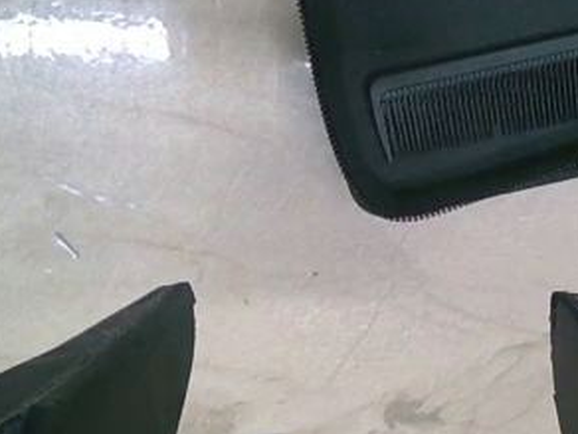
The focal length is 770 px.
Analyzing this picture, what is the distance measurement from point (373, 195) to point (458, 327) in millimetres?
73

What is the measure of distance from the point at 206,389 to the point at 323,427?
46 millimetres

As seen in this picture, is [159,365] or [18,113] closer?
[159,365]

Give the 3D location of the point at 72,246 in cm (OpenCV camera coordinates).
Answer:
(-6.5, 0.9, 25.0)

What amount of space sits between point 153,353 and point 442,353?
0.167 metres

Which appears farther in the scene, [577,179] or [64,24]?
[577,179]

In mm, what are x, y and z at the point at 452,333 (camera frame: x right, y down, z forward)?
(58, 41, 270)

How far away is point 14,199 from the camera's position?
242mm

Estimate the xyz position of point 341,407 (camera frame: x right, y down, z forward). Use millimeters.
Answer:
(20, 69, 286)

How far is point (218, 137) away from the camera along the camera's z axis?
23.3 centimetres

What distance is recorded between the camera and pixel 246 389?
28.0 centimetres

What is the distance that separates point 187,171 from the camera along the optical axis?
238mm

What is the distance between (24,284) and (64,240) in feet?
0.068

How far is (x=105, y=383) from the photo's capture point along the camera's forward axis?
109mm

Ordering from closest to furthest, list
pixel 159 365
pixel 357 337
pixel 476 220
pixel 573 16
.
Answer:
pixel 159 365 < pixel 573 16 < pixel 476 220 < pixel 357 337

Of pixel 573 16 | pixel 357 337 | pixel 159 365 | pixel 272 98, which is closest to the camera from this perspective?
pixel 159 365

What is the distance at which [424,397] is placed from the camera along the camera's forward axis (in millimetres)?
285

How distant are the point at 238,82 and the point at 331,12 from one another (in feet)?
0.129

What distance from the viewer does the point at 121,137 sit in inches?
9.14

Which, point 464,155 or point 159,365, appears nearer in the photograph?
point 159,365

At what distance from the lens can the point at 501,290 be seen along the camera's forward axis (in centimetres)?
26.2

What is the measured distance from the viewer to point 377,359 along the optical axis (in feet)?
0.903

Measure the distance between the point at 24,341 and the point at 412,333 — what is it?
0.128m
